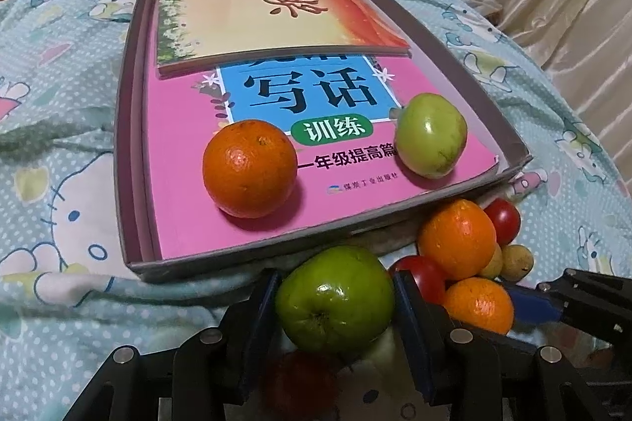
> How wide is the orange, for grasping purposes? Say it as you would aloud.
Four centimetres.
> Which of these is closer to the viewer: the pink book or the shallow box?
The shallow box.
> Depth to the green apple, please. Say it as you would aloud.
Ten centimetres.
